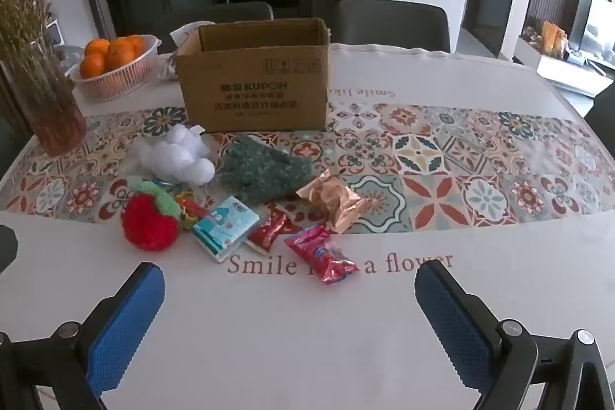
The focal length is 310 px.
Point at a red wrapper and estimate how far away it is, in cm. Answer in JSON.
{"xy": [313, 244], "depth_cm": 33.9}
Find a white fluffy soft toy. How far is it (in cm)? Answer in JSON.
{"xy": [178, 159], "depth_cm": 41.0}
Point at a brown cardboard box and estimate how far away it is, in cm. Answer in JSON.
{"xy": [247, 76], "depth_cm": 43.7}
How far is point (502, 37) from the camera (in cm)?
231.9
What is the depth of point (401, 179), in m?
0.43
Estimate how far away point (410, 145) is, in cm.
48.3
